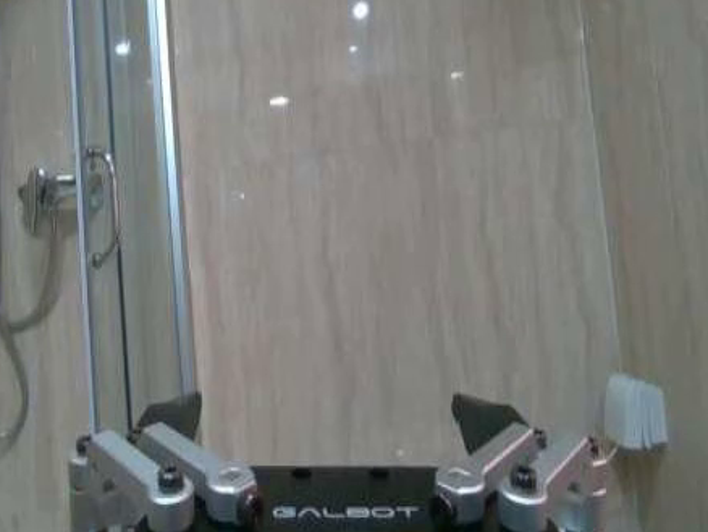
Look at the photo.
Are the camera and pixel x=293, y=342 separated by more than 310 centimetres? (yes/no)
no
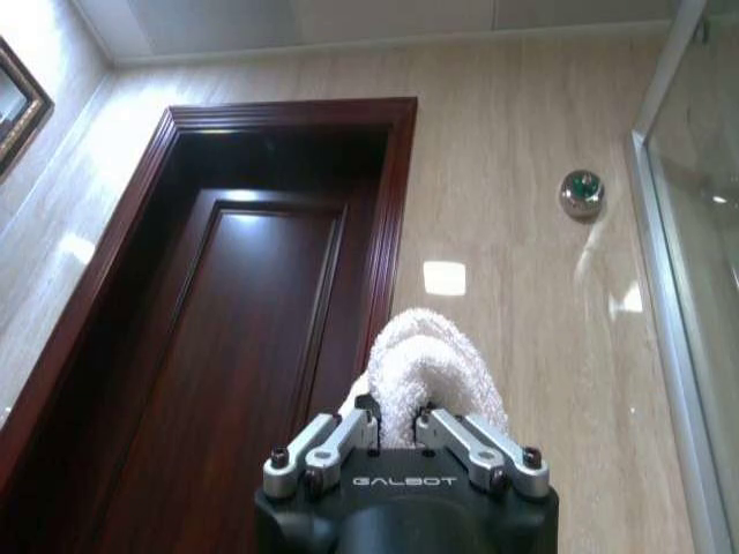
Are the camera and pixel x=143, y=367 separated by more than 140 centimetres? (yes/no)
no
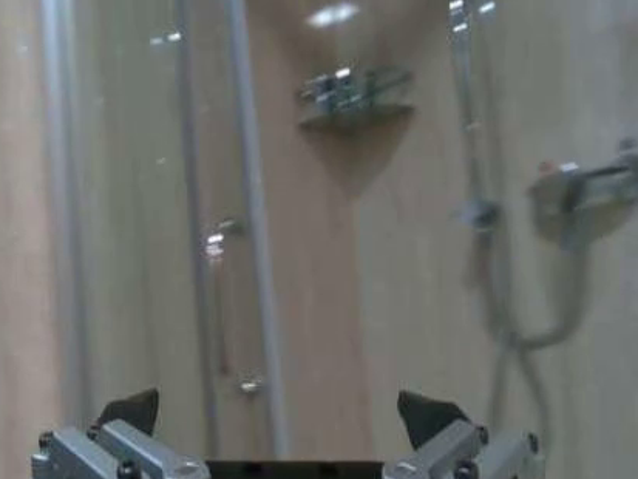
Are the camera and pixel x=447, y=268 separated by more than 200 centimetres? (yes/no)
no
